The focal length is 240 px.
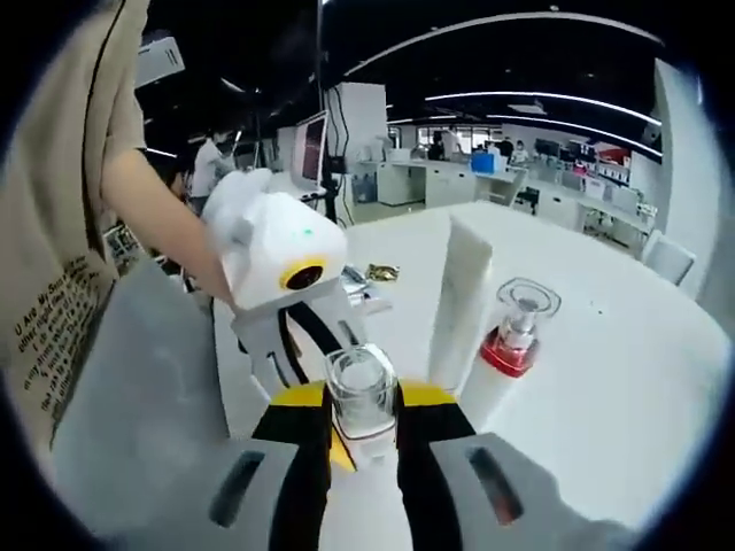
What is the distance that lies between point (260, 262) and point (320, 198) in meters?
0.618

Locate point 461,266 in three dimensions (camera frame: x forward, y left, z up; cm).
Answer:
(15.5, -6.5, 0.6)

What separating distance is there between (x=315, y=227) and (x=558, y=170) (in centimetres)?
442.4

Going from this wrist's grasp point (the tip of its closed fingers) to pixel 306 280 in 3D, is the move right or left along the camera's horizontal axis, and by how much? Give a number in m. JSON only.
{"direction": "left", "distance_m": 0.044}

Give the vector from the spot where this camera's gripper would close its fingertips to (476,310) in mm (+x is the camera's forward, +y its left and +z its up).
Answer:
(23, -64, 32)

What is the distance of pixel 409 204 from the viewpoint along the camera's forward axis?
378.8 cm

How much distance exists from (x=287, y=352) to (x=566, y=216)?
7.843ft

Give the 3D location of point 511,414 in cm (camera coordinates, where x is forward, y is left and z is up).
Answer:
(19.7, -16.1, -15.3)

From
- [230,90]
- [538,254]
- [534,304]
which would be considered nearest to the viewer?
[534,304]

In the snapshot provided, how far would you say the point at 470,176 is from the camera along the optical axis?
92.93 inches

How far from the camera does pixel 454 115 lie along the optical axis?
4.320 meters

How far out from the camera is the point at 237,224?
0.361 feet

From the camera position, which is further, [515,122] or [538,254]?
[515,122]

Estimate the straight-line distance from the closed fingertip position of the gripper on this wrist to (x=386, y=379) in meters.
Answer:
0.031

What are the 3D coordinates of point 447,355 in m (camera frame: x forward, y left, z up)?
(0.185, -0.068, -0.066)

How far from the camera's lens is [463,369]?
0.583ft

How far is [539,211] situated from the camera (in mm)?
1774

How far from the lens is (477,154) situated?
2452mm

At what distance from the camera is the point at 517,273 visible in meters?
0.453

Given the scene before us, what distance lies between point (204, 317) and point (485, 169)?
9.970 feet

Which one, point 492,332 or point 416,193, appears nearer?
point 492,332

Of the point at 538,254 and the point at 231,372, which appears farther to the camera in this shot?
the point at 538,254

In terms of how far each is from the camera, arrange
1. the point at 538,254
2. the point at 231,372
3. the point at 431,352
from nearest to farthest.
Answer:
the point at 431,352 < the point at 231,372 < the point at 538,254

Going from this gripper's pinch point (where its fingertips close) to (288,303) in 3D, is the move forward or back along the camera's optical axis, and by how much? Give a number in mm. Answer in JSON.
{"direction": "forward", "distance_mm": 32}

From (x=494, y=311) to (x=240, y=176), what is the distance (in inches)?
15.33

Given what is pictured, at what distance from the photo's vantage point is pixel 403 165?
11.473 ft

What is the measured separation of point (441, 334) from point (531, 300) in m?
0.085
